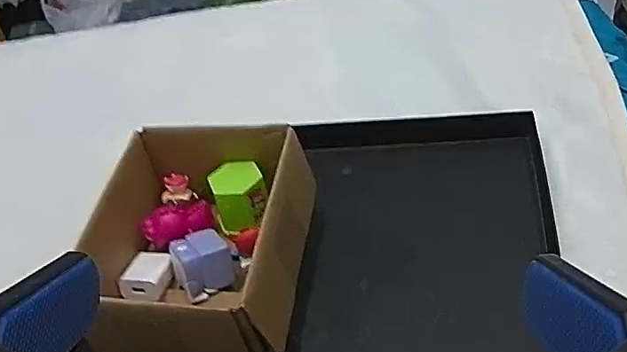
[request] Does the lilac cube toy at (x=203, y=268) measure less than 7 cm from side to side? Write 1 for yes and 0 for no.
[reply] 1
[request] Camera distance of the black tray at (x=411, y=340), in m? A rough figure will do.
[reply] About 0.49 m from the camera.
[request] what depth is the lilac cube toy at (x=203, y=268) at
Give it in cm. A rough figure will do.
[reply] About 53 cm.
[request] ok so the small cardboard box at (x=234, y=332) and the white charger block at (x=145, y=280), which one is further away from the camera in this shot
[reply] The more distant is the white charger block.
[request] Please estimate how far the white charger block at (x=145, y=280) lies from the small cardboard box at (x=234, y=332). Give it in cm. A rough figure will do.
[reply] 14 cm
